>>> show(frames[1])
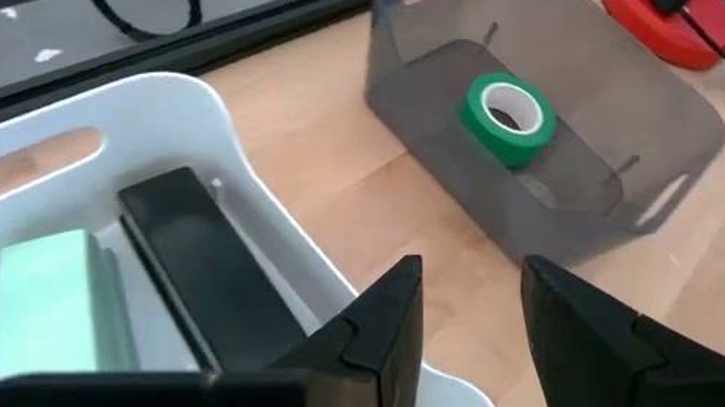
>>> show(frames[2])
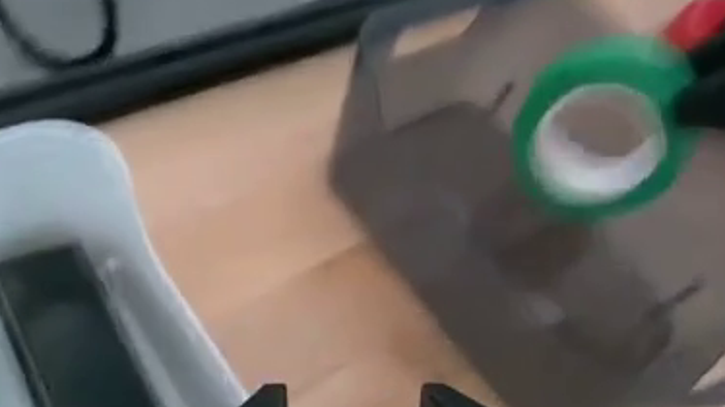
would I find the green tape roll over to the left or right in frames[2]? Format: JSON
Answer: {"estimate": "right"}
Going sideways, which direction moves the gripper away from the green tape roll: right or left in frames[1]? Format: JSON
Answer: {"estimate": "left"}
